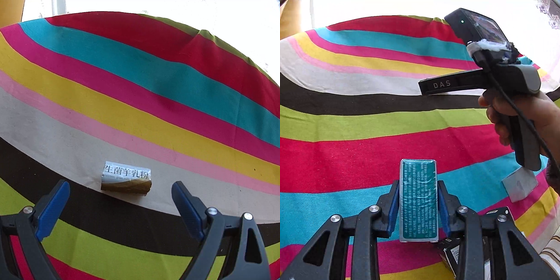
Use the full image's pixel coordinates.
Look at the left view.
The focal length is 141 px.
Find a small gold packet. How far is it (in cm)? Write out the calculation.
Pixel: (126, 179)
Opposite edges: (101, 175), (151, 181)
Span in the image = √((151 - 101)² + (181 - 175)²) = 50 px
True span ≈ 4.4 cm
Distance = focal length × true span / span in the image = 141 × 4.4 / 50 = 12.4 cm
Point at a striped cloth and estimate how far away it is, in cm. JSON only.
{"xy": [96, 109], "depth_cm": 19.0}
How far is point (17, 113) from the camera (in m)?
0.158
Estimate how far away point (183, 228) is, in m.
0.116
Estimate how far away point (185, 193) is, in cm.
8.9
